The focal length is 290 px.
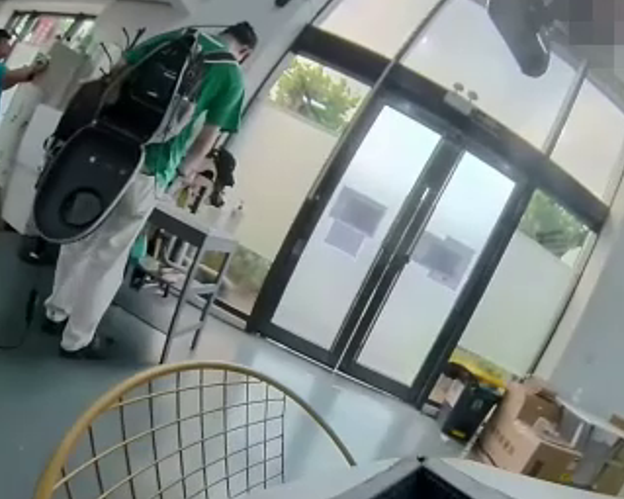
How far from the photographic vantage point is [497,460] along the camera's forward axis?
4.661 feet

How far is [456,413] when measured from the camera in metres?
1.862

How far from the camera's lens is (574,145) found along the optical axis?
2159 millimetres

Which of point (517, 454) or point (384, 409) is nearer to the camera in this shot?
point (517, 454)

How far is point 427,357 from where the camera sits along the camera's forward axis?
2.262 m

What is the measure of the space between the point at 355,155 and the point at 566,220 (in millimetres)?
2053

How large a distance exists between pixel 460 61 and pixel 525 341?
2769mm

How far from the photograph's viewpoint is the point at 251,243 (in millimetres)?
2611

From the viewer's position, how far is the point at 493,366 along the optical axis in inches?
83.36

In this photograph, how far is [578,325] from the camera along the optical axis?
5.705 feet

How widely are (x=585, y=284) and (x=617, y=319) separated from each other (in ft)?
1.529

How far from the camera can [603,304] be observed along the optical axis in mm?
1698

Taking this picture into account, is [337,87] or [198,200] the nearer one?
[198,200]

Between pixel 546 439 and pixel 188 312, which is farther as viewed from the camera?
pixel 188 312

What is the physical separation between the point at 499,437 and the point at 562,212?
2.150m

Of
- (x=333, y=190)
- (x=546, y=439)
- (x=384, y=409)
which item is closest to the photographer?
(x=546, y=439)

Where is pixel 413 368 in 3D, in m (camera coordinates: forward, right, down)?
(2.277, 0.832, 1.018)

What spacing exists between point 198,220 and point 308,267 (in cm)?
104.2

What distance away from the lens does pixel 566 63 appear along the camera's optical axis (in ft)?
7.406

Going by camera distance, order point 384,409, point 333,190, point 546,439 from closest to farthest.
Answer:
point 546,439, point 384,409, point 333,190

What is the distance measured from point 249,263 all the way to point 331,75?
179.8 centimetres

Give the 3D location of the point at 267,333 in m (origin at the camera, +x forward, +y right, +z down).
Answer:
(2.481, -0.394, 0.683)

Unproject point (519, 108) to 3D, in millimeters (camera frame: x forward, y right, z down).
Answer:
(2307, 1830, -1468)
